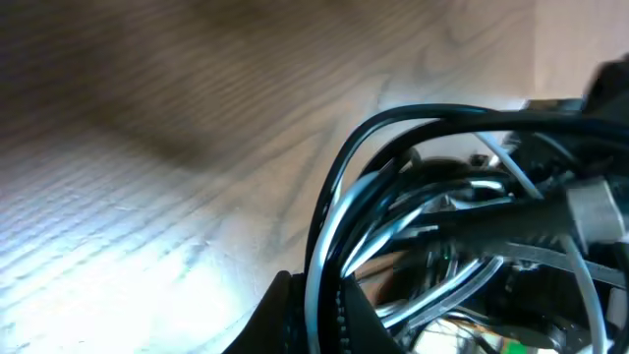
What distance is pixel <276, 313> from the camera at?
The camera depth at pixel <276, 313> is 6.8 centimetres.
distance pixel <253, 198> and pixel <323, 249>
The distance from pixel <253, 198> to pixel <323, 249> is 12.5 centimetres.
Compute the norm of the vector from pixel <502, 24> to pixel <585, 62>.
In the real scene, pixel <502, 24> and pixel <585, 62> are separated by 28.8 centimetres, point to point.
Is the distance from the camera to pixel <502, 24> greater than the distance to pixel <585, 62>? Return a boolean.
False
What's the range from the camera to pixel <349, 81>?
From the viewpoint of this photo, pixel <349, 81> is 25.2 centimetres away.
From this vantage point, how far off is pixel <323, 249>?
From the lens, pixel <323, 249> is about 8.4 centimetres away.
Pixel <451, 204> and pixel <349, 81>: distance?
The direct distance between pixel <451, 204> and pixel <349, 81> works out to 16.3 centimetres.
